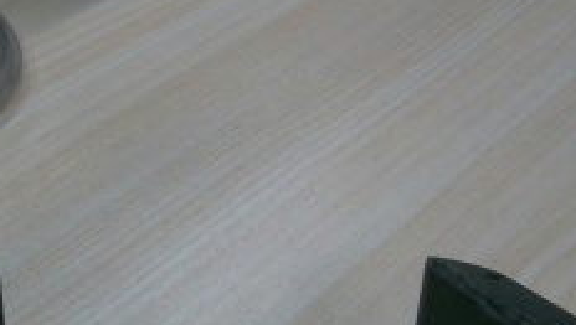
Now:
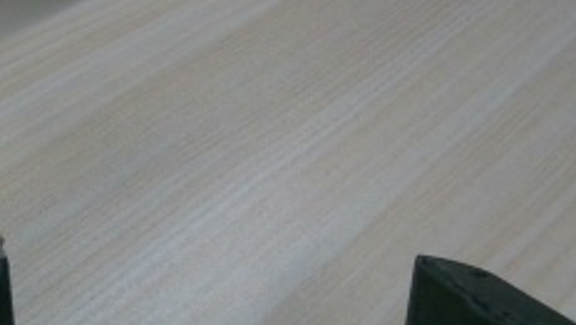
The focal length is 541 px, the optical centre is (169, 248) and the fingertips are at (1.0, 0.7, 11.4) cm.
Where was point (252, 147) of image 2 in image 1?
[298, 132]
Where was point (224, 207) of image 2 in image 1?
[271, 192]
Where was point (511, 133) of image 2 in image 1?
[570, 119]
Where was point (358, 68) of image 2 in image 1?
[409, 53]
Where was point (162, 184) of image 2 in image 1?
[208, 169]
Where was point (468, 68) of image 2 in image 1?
[524, 52]
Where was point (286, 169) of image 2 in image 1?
[334, 155]
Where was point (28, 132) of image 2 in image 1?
[76, 117]
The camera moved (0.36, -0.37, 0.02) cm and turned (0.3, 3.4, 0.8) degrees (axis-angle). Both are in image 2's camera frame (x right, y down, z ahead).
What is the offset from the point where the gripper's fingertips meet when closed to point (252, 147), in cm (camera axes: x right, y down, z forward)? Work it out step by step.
In image 1: (298, 132)
Lens distortion: small
With the camera's turn undone = (298, 132) rotated by (-0.3, -3.4, -0.8) degrees = (263, 135)
Parallax in y = 135 - 147 = -12 px
Pixels from centre = 135 - 248 = -113 px
Depth = (focal length × move down - pixels from centre × move ahead) / parallax = (541 × (-0.37) - (-113) × 0.02) / (-12) = (-200.17 - (-2.26)) / (-12) = -197.91 / (-12) = 16.5 cm
Right of the camera = (x - centre x) × depth / focal length = (252 - 169) × 16.5 / 541 = 2.5 cm
Down from the camera = (y - centre y) × depth / focal length = (147 - 248) × 16.5 / 541 = -3.1 cm
From the fingertips = (right, down, depth) - fingertips = (2.5, -3.1, 16.5) - (1.0, 0.7, 11.4) = (1.5, -3.8, 5.1) cm
Would the fingertips close on that exact spot? no
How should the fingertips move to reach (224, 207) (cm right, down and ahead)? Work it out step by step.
In image 1: (271, 192)
Lens distortion: small
With the camera's turn undone = (271, 192) rotated by (-0.3, -3.4, -0.8) degrees = (237, 194)
Parallax in x = 237 - 224 = 13 px
Pixels from centre = 237 - 169 = 68 px
Depth = (focal length × move right - pixels from centre × move ahead) / parallax = (541 × 0.36 - 68 × 0.02) / 13 = (194.76 - 1.36) / 13 = 193.4 / 13 = 14.9 cm
Right of the camera = (x - centre x) × depth / focal length = (224 - 169) × 14.9 / 541 = 1.5 cm
Down from the camera = (y - centre y) × depth / focal length = (207 - 248) × 14.9 / 541 = -1.1 cm
From the fingertips = (right, down, depth) - fingertips = (1.5, -1.1, 14.9) - (1.0, 0.7, 11.4) = (0.5, -1.8, 3.5) cm
Would the fingertips close on that exact spot? no
